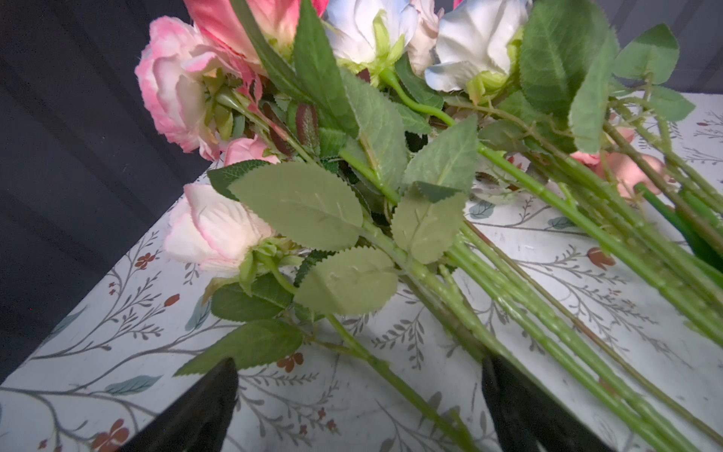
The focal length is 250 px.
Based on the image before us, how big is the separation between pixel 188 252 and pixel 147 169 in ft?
0.565

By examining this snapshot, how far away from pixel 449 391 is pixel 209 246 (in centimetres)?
14.9

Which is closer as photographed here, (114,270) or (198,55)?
(198,55)

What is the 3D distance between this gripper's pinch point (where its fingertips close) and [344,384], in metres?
0.045

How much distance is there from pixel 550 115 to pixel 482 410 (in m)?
0.151

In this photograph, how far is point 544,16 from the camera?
0.134 m

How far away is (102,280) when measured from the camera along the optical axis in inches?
7.16

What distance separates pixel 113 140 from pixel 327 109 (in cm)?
23.5

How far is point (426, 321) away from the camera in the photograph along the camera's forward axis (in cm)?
14.6

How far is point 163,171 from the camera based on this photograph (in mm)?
272

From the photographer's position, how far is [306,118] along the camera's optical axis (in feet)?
0.419

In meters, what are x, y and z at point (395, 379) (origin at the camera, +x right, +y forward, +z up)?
(0.017, 0.129, -0.073)

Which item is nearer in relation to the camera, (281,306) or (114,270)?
(281,306)

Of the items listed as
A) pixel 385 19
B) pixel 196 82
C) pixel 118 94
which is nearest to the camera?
pixel 196 82

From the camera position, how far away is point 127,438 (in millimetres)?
124

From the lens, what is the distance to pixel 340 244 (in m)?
0.113

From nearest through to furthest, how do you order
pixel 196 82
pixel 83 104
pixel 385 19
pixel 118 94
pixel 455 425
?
pixel 455 425, pixel 196 82, pixel 385 19, pixel 83 104, pixel 118 94

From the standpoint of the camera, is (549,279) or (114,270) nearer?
(549,279)

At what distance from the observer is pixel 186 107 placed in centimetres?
14.1

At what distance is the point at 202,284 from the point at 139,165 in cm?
16.4

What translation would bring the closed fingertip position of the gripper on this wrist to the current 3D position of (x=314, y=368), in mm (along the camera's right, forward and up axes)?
(-25, 42, -20)

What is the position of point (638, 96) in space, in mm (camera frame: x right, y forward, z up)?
(210, 192, 92)

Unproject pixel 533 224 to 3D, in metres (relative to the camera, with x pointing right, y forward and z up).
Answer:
(0.123, 0.181, 0.001)

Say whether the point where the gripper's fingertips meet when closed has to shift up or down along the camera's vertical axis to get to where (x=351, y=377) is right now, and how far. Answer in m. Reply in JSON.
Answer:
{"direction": "down", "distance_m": 0.023}

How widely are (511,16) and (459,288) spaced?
0.492ft

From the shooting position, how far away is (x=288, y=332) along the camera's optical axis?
0.457 feet

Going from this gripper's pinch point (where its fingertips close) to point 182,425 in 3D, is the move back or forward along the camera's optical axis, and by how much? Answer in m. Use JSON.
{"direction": "back", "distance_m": 0.028}
